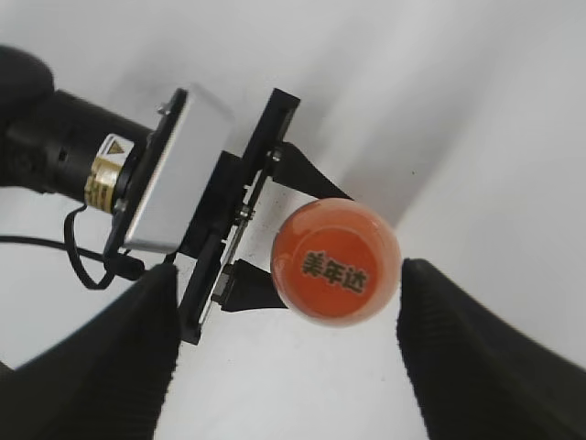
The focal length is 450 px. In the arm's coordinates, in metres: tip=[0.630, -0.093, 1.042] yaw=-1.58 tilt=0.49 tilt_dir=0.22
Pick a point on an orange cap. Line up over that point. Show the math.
Orange cap: pixel (336, 260)
Where the gripper would land: (300, 281)
Error right in the picture ~ 0.013 m
Error up in the picture ~ 0.007 m
Picture right, in the arm's axes = (cos(yaw), sin(yaw)) = (cos(-1.58), sin(-1.58)) = (-0.009, -1.000)
Picture up, in the arm's axes = (-sin(yaw), cos(yaw)) = (1.000, -0.009)
Move = error right * picture right + error up * picture up = 0.013 * (-0.009, -1.000) + 0.007 * (1.000, -0.009) = (0.007, -0.013) m
Goal = tip + move = (0.630, -0.093) + (0.007, -0.013) = (0.637, -0.106) m
Length of the move = sqrt(0.007**2 + (-0.013)**2) = 0.015 m
Lined up before moving (within 0.02 m)? 0.015 < 0.02, so yes
